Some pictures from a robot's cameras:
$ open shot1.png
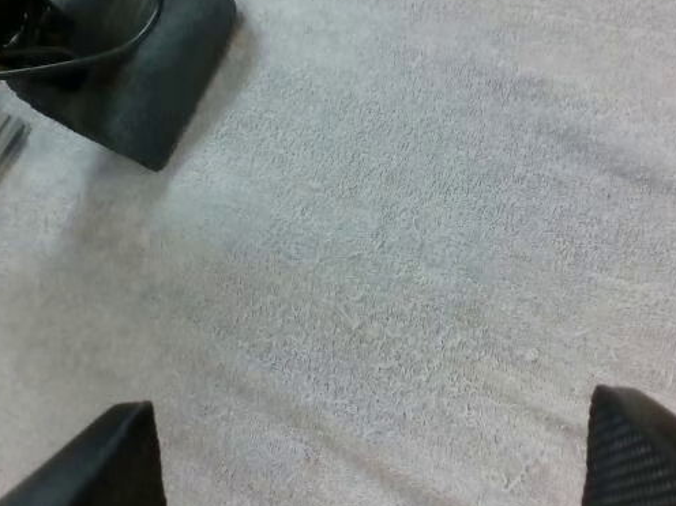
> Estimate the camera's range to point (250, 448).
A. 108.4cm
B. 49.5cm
B
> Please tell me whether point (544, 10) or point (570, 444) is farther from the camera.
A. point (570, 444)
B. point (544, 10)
B
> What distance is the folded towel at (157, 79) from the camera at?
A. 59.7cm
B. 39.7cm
A
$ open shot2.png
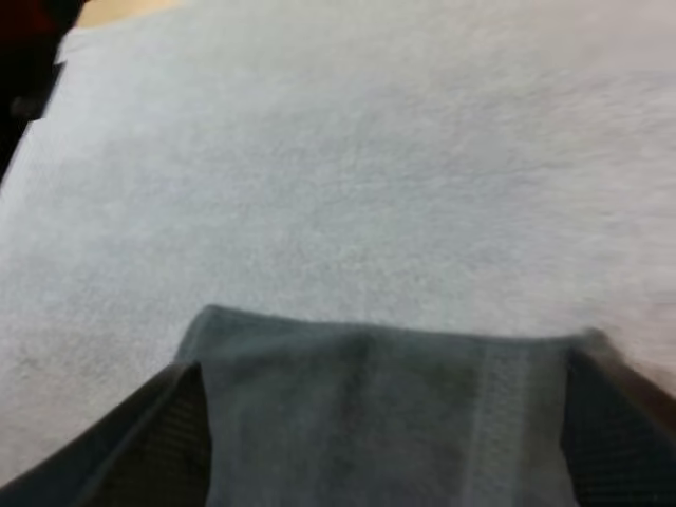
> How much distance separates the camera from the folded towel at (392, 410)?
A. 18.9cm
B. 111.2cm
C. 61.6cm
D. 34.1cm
D
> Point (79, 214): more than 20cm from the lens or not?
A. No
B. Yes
B
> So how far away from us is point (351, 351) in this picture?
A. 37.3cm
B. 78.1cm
A
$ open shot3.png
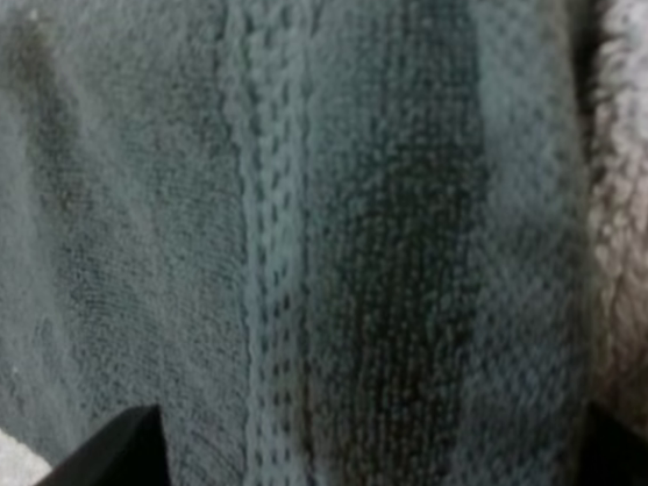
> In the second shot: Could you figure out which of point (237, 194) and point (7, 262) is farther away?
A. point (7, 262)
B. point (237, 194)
A
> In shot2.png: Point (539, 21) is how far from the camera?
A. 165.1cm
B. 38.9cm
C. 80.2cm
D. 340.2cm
B
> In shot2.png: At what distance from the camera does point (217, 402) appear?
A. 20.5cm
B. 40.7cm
B
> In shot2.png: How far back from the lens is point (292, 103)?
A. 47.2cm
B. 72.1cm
A
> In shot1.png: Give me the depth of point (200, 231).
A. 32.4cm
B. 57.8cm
B
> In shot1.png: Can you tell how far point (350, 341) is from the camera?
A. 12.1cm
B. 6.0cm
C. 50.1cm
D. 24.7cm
C
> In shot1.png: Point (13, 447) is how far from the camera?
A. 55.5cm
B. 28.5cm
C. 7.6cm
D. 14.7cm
A
